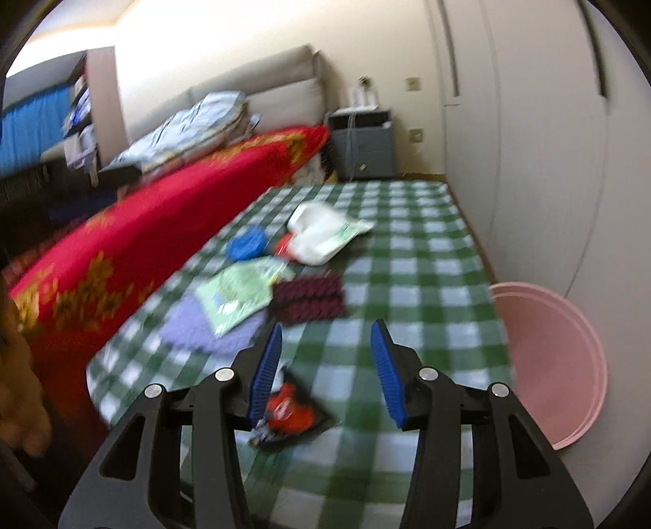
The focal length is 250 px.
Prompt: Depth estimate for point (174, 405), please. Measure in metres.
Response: 0.062 m

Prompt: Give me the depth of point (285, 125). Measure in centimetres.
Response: 116.2 cm

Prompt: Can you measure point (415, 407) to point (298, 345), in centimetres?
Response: 18.4 cm

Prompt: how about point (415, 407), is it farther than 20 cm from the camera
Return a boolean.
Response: false

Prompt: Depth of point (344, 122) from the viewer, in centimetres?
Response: 116.5 cm

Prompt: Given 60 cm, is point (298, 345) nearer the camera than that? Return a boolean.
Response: true

